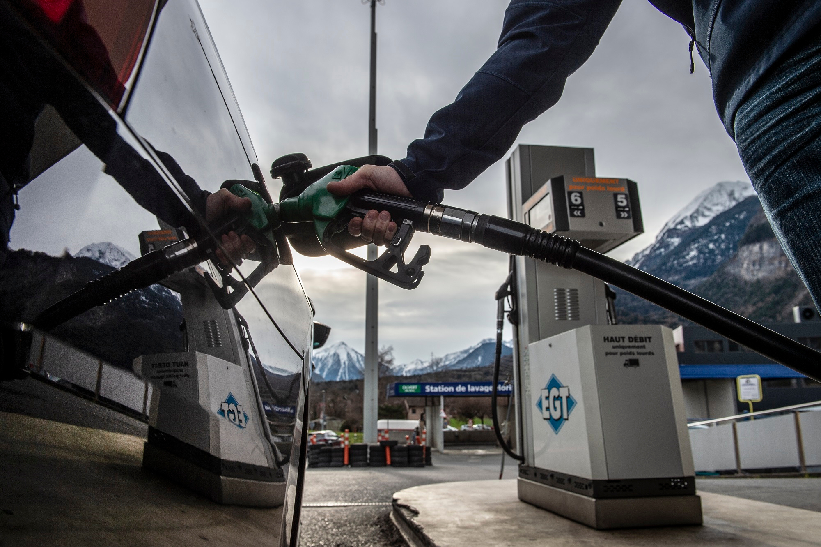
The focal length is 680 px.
The estimated width of the black fuel hose at (496, 368) is 0.03 m.
The photo places the black fuel hose at (496, 368) at a depth of 4.56 m.
